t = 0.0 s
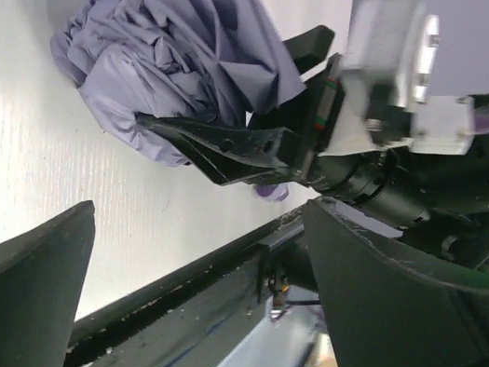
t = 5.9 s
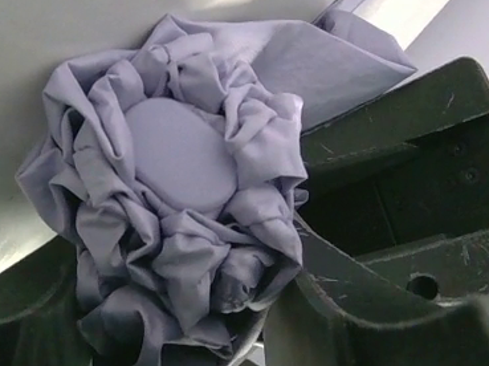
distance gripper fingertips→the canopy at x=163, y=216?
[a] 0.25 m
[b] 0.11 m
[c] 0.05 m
c

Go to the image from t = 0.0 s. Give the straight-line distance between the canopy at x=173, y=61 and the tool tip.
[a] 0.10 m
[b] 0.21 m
a

